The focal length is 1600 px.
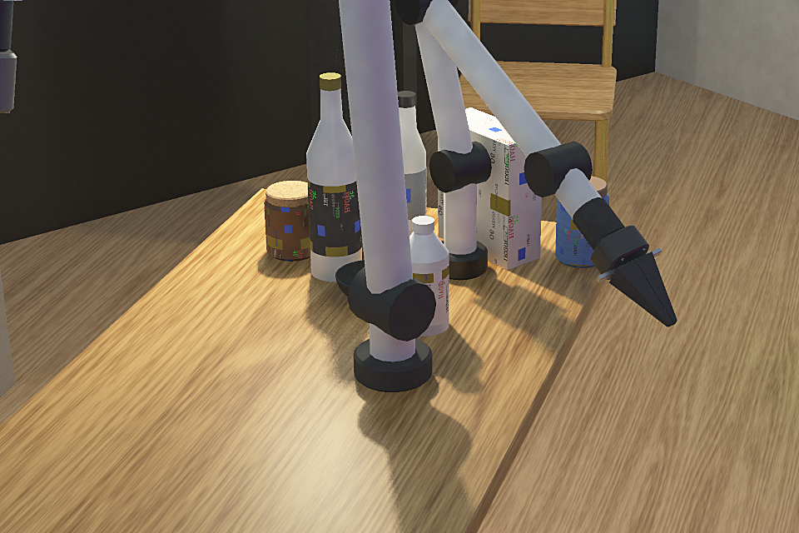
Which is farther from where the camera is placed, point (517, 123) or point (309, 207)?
point (309, 207)

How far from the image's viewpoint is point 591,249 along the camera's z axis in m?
2.35

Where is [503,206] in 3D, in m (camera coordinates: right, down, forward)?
(0.152, -0.088, 2.329)

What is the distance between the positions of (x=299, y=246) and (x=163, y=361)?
0.35m

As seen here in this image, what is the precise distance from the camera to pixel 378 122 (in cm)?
188.9

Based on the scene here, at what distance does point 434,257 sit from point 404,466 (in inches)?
14.21

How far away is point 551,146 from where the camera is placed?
2105mm

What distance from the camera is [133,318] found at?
2.24 m

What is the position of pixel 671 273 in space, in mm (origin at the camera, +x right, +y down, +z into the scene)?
(748, 19, 4406)

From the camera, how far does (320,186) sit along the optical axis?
2.28 metres

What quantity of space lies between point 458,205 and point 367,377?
37.4cm

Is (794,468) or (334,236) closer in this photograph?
(334,236)

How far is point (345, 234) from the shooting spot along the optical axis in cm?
230.9

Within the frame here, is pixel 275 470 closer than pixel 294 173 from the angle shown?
Yes

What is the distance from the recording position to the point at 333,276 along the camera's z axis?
2333 millimetres

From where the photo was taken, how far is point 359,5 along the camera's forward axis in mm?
1822

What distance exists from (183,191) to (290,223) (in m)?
2.65
